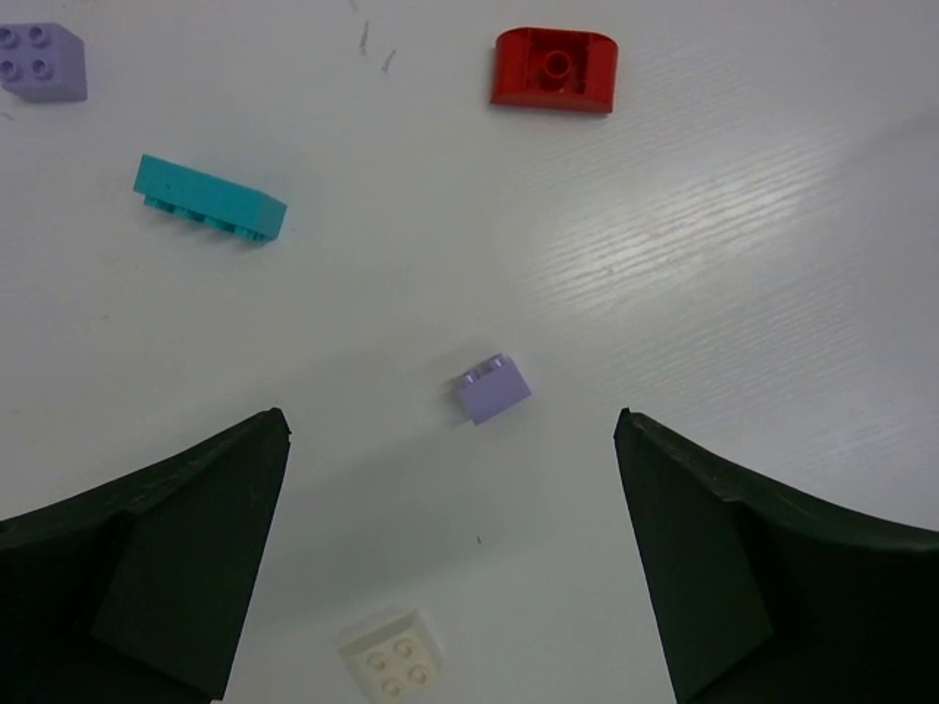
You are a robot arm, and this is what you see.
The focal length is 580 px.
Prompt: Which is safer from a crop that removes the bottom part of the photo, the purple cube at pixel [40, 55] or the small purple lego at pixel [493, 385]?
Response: the purple cube

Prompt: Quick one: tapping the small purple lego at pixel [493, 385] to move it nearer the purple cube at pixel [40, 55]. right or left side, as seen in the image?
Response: right

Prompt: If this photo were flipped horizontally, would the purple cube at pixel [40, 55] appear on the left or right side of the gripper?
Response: right

